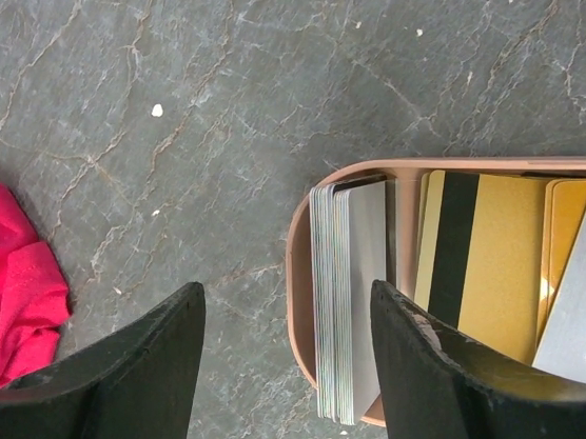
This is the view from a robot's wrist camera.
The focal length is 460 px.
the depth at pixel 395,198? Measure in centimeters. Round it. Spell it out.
Nineteen centimetres.
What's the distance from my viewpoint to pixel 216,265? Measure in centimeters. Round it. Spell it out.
Twenty-four centimetres.
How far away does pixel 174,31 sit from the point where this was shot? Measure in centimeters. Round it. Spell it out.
Twenty-three centimetres.
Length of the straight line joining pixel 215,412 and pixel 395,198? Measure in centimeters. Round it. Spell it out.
Seventeen centimetres.
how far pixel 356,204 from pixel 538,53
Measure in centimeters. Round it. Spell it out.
Nine centimetres.
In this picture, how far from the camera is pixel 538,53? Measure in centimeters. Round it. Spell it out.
Seventeen centimetres.
